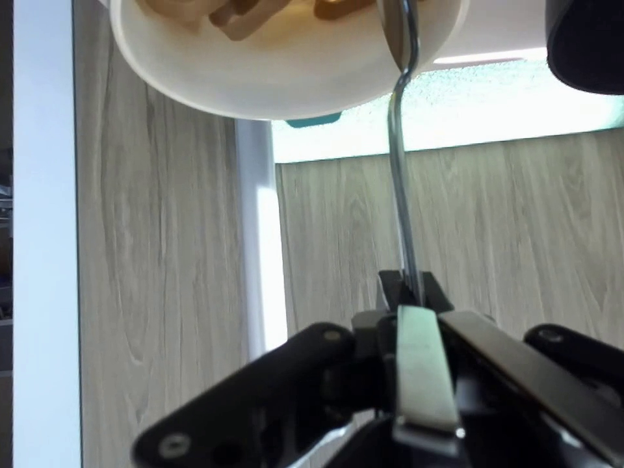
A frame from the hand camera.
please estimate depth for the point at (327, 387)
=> Approx. 4 inches
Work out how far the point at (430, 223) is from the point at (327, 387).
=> Approx. 27 inches
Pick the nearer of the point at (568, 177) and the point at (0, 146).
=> The point at (568, 177)
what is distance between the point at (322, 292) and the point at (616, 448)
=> Approx. 27 inches
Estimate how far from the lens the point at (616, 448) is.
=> Approx. 3 inches
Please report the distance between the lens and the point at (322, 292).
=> Approx. 30 inches
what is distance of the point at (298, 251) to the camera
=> Approx. 30 inches
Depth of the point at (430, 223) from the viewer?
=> Approx. 30 inches
